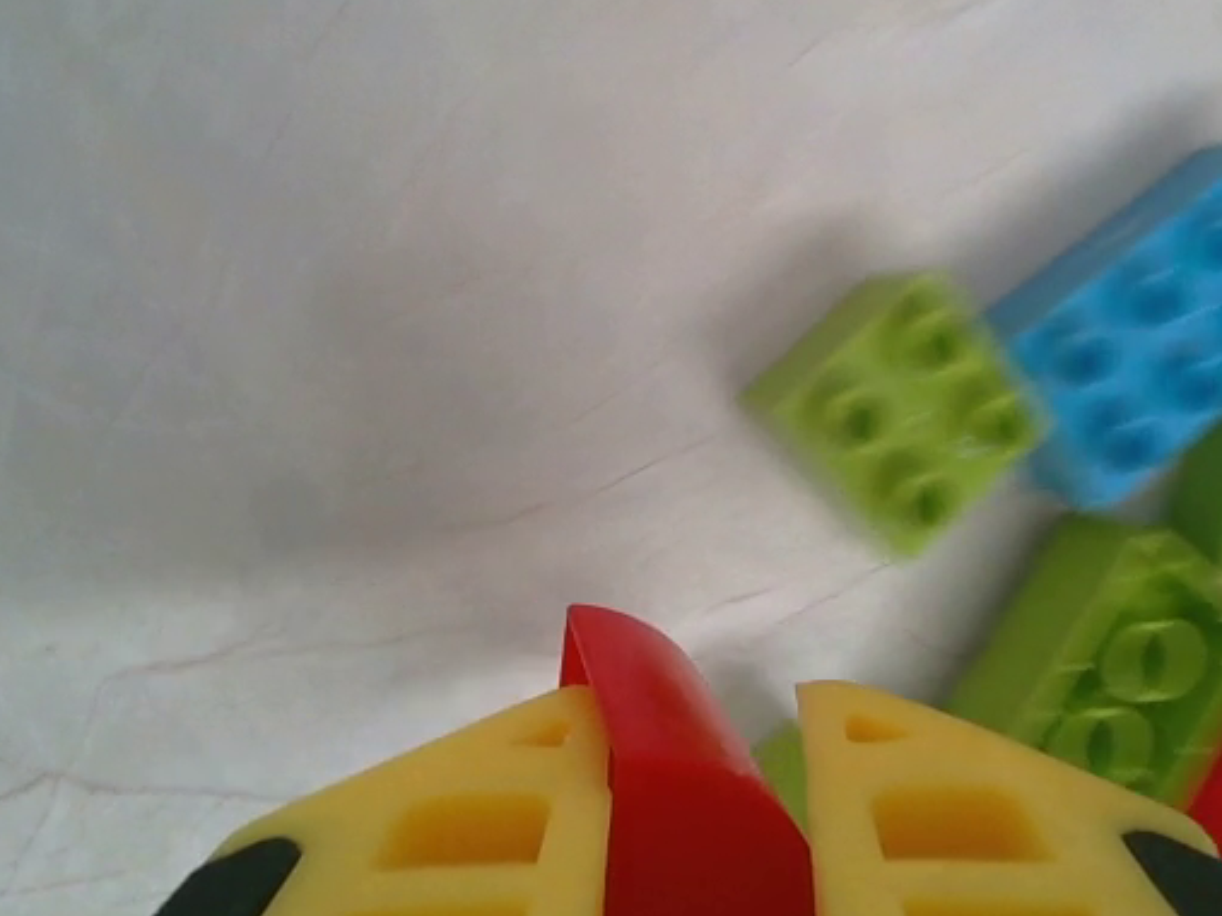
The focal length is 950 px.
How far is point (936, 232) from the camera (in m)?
0.156
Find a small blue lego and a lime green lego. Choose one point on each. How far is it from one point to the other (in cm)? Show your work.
Small blue lego: pixel (1175, 309), depth: about 14.6 cm
Lime green lego: pixel (895, 401), depth: about 13.5 cm
Difference across the image: about 4.8 cm
Depth difference = 14.6 - 13.5 = 1.1 cm
Distance = sqrt(difference across the image^2 + depth difference^2) = sqrt(4.8^2 + 1.1^2) = 4.9 cm
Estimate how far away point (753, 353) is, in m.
0.149
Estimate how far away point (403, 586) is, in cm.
13.8
